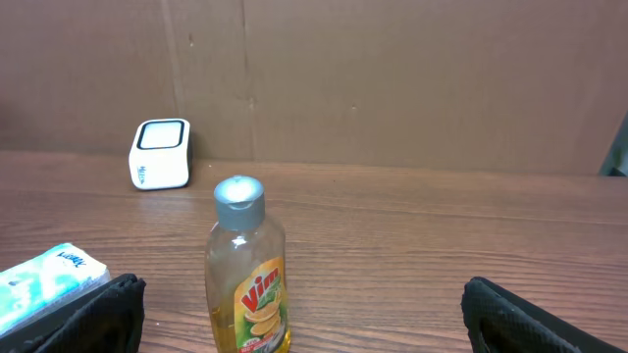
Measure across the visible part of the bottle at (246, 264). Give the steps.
Actual size ≈ 5.3 cm
Endpoints: (205, 267), (283, 262)
Size in pixels = √((283 − 205)² + (267 − 262)²) = 78 px
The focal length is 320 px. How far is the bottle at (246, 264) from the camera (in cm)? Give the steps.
Depth = focal length × actual size / size in pixels = 320 × 5.3 / 78 = 21.7 cm
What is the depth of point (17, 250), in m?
0.388
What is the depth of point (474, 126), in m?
0.567
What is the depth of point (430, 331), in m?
0.289
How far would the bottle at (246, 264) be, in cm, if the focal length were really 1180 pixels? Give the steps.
Depth = focal length × actual size / size in pixels = 1180 × 5.3 / 78 = 80.2 cm
